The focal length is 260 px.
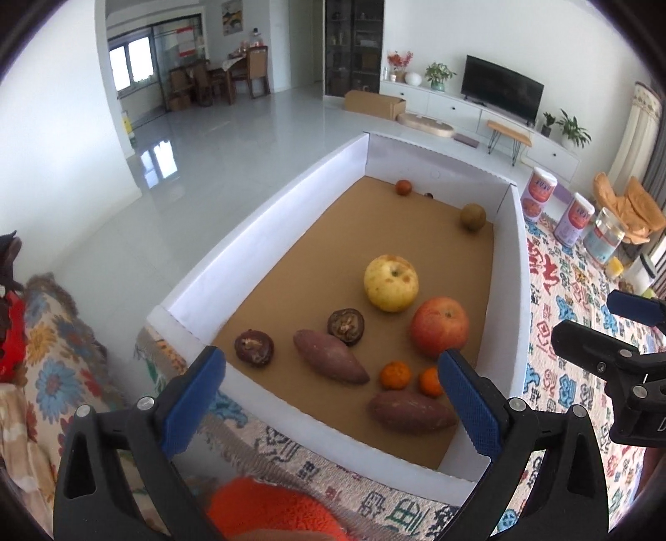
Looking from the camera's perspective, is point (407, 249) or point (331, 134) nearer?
point (407, 249)

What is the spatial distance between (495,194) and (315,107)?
9.818ft

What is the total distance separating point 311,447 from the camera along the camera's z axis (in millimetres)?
133

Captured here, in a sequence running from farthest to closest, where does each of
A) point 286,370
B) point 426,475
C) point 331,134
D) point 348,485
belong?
point 331,134 → point 286,370 → point 348,485 → point 426,475

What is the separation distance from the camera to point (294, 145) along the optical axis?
1.899 m

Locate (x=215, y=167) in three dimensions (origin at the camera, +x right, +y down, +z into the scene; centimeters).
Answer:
(-87.2, -82.5, 170.5)

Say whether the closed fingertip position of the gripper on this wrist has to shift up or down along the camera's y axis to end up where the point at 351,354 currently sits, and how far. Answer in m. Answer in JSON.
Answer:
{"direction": "down", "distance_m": 0.044}

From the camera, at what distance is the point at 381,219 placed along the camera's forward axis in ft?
1.389

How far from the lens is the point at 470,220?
1.283 ft

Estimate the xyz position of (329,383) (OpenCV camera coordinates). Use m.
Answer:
(0.000, 0.114, 0.255)

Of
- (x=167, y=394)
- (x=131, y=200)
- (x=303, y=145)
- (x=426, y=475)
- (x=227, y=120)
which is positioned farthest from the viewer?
(x=227, y=120)

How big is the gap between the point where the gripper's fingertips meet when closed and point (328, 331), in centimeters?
15.1

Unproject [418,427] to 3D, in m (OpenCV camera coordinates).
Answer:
(0.084, 0.143, 0.202)

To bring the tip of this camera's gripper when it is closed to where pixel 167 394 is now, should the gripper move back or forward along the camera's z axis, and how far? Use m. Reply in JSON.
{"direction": "back", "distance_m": 0.064}

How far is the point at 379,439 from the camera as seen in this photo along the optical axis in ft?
0.708

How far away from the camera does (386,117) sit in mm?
2309

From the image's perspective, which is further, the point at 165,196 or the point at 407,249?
the point at 165,196

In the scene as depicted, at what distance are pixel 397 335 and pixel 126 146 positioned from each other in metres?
3.205

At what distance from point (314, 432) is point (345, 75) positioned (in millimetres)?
3525

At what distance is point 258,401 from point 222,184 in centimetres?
168.8

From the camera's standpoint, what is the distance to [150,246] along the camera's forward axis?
1.184 metres

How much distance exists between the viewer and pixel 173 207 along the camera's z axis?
55.15 inches

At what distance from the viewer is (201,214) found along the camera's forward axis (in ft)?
4.406

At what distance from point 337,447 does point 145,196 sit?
2.068 meters

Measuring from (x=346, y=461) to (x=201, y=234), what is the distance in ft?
4.452

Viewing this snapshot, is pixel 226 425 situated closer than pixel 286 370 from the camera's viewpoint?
Yes

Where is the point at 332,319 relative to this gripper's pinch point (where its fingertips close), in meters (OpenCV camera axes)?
(0.004, 0.013, 0.150)
